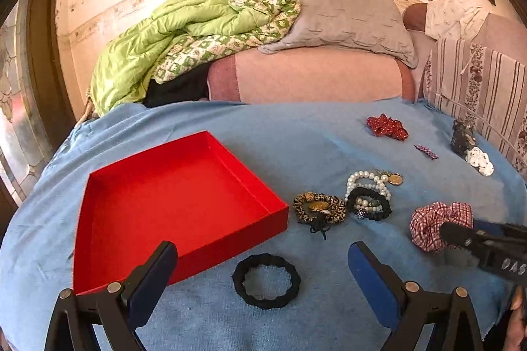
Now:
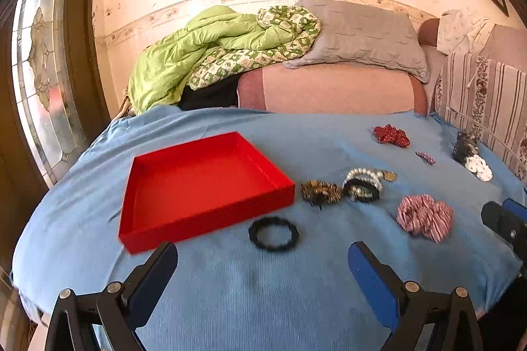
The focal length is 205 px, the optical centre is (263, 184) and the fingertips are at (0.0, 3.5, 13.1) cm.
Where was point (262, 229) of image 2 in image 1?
[251, 273]
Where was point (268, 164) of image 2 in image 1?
[249, 175]
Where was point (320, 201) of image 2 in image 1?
[322, 225]
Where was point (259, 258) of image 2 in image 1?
[251, 318]
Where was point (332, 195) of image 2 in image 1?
[336, 214]
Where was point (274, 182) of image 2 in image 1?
[262, 203]
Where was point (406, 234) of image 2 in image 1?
[425, 255]
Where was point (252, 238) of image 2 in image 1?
[239, 290]
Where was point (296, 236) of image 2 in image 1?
[296, 281]
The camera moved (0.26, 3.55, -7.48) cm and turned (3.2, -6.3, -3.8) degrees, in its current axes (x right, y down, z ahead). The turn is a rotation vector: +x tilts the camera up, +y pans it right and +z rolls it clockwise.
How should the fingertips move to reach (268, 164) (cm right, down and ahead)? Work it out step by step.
Same point in image 1: (249, 175)
Lens distortion: small
Corrected for the turn = (249, 175) rotated by (-3.2, 6.3, 3.8) degrees = (272, 186)
Disparity in y = 186 - 164 = 22 px
Pixels from centre = 186 - 184 = 2 px
Depth = (focal length * move down - pixels from centre * move ahead) / disparity = (205 * 3.55 - 2 * (-7.48)) / 22 = (727.75 - (-14.96)) / 22 = 742.71 / 22 = 33.8 cm
Right of the camera = (x - centre x) * depth / focal length = (268 - 263) * 33.8 / 205 = 0.8 cm
Down from the camera = (y - centre y) * depth / focal length = (164 - 184) * 33.8 / 205 = -3.3 cm
From the fingertips = (right, down, depth) - fingertips = (0.8, -3.3, 33.8) - (0.0, 3.5, 13.1) = (0.8, -6.8, 20.7) cm
Between the fingers? no
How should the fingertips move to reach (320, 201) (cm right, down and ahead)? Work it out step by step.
Same point in image 1: (322, 225)
Lens distortion: small
Corrected for the turn = (322, 225) rotated by (-3.2, 6.3, 3.8) degrees = (345, 244)
Disparity in y = 244 - 201 = 43 px
Pixels from centre = 244 - 184 = 60 px
Depth = (focal length * move down - pixels from centre * move ahead) / disparity = (205 * 3.55 - 60 * (-7.48)) / 43 = (727.75 - (-448.8)) / 43 = 1176.55 / 43 = 27.4 cm
Right of the camera: about 7.9 cm
Down from the camera: about 2.4 cm
From the fingertips = (right, down, depth) - fingertips = (7.9, 2.4, 27.4) - (0.0, 3.5, 13.1) = (7.9, -1.1, 14.3) cm
Between the fingers? no
